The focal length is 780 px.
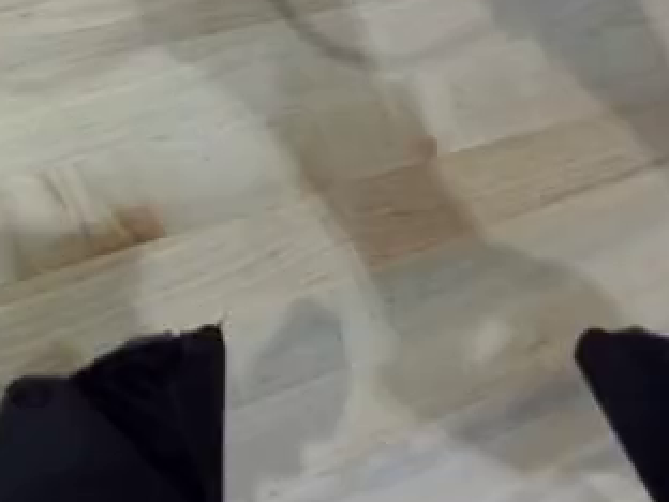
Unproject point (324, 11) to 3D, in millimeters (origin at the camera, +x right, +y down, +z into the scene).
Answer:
(-6, -126, 423)

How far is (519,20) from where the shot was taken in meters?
0.481

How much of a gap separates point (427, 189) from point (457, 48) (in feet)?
0.275

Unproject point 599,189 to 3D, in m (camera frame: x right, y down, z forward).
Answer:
(0.157, -0.036, 0.499)

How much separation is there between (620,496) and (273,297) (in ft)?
0.830

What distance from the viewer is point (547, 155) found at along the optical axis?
1.584 ft

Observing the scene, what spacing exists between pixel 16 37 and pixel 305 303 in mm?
190

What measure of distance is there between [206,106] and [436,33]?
0.473 ft

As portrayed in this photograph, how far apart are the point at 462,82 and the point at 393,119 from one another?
0.050 meters

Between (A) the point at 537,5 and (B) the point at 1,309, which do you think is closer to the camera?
(B) the point at 1,309

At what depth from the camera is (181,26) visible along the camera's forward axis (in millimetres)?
386

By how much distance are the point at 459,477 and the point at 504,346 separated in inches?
3.07

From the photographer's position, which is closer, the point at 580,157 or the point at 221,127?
the point at 221,127

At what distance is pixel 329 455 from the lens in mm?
404

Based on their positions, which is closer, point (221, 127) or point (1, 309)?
point (1, 309)

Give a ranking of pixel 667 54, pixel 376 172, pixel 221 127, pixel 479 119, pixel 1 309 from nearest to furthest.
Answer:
pixel 1 309, pixel 221 127, pixel 376 172, pixel 479 119, pixel 667 54

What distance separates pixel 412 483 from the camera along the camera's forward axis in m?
0.425

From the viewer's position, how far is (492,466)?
44.8 cm

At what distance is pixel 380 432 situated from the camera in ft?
1.373

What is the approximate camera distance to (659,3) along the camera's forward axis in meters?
0.531

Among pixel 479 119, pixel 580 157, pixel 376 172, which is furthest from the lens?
pixel 580 157

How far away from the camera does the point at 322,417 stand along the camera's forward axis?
404 mm

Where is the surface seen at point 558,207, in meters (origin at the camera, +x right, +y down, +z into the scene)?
(0.129, -0.025, 0.483)
